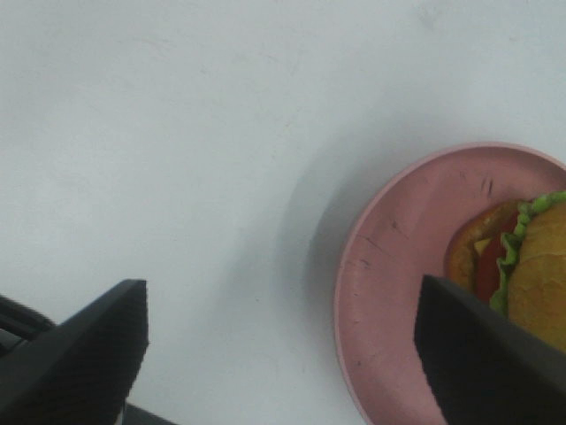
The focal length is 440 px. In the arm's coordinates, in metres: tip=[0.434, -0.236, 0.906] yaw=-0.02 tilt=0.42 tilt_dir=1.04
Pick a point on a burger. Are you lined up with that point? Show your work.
Burger: pixel (535, 270)
Where the gripper would land: (222, 246)
Gap right in the image ~ 0.146 m
Gap up in the image ~ -0.005 m
Image right, in the arm's axes = (cos(yaw), sin(yaw)) = (cos(-0.02), sin(-0.02)) = (1.000, -0.020)
Image up, in the arm's axes = (-sin(yaw), cos(yaw)) = (0.020, 1.000)
Move = gap right * image right + gap up * image up = 0.146 * (1.000, -0.020) + (-0.005) * (0.020, 1.000) = (0.146, -0.008) m
Goal = tip + move = (0.434, -0.236) + (0.146, -0.008) = (0.580, -0.244) m
Distance to move = sqrt(0.146**2 + (-0.008)**2) = 0.146 m
Lined up (within 0.02 m)? 0.146 >= 0.02, so no
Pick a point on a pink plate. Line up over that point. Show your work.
Pink plate: pixel (398, 266)
Where the gripper would land: (222, 246)
Gap right in the image ~ 0.113 m
Gap up in the image ~ -0.015 m
Image right, in the arm's axes = (cos(yaw), sin(yaw)) = (cos(-0.02), sin(-0.02)) = (1.000, -0.020)
Image up, in the arm's axes = (-sin(yaw), cos(yaw)) = (0.020, 1.000)
Move = gap right * image right + gap up * image up = 0.113 * (1.000, -0.020) + (-0.015) * (0.020, 1.000) = (0.113, -0.017) m
Goal = tip + move = (0.434, -0.236) + (0.113, -0.017) = (0.547, -0.253) m
Distance to move = sqrt(0.113**2 + (-0.017)**2) = 0.114 m
Already lined up (within 0.02 m)? 0.114 >= 0.02, so no
